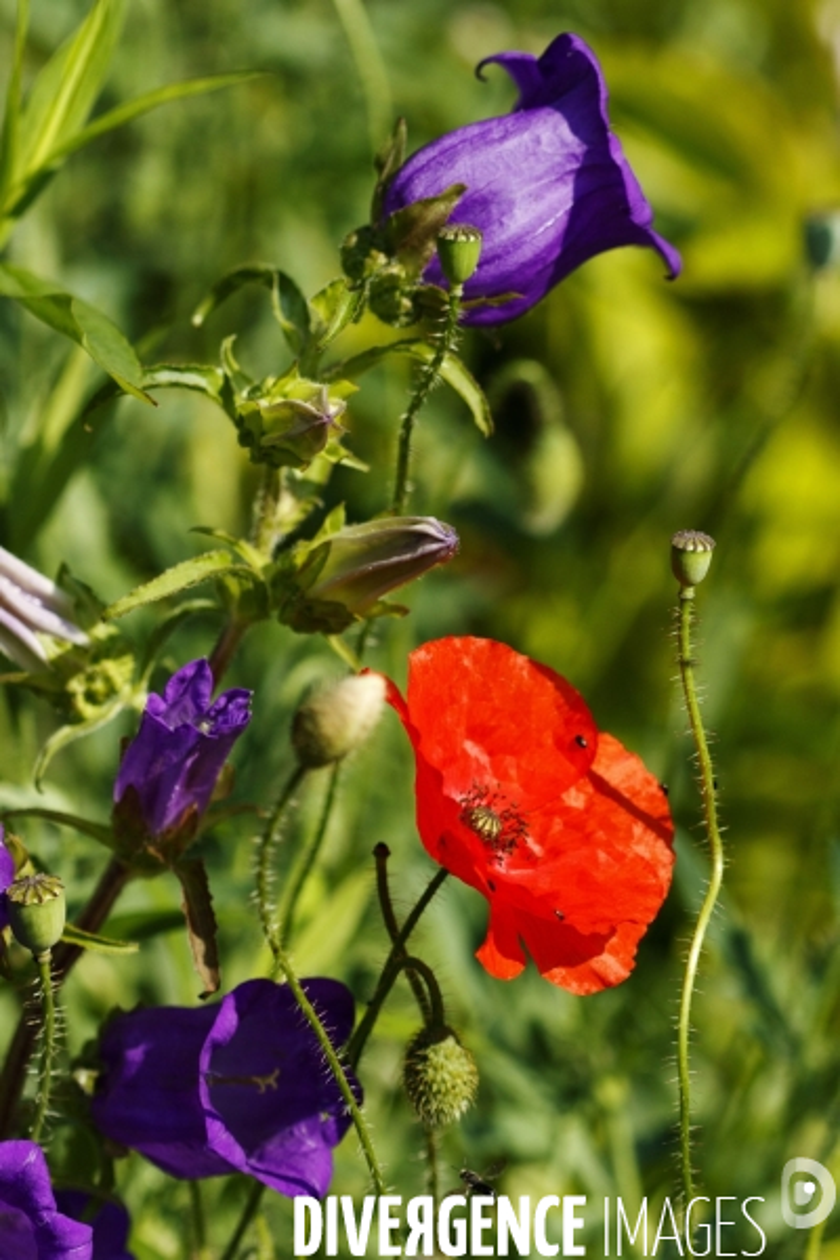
> Tell me the distance between the violet flower located at x=536, y=181 and the poppy seed capsule located at x=439, y=1076. Use centimetres. Leave out the unit.
17.3
> how about the violet flower located at x=536, y=181, is it farther than 90cm from the camera
Answer yes or no.
no
> Measure how far the red poppy flower located at x=536, y=811 and the green leaf located at x=148, y=106 are from each other. Use centimetres. Leave out the unit.
16.1
> Work out how far the red poppy flower located at x=536, y=811 is from the camera's viewpoint. Use centimetres. Leave out the unit.
48.3
> In this picture, how far from the camera is the green leaf located at x=148, y=106 in centimetres? Leave out the unit.
50.3
> Estimate the real-world distance between the spot at x=561, y=883 and the spot at x=400, y=185. Use centimetres. Leave out the unit.
13.9
> How far does the camera sit from the spot at x=561, y=883 in centimetres? Leave out the unit.
46.6
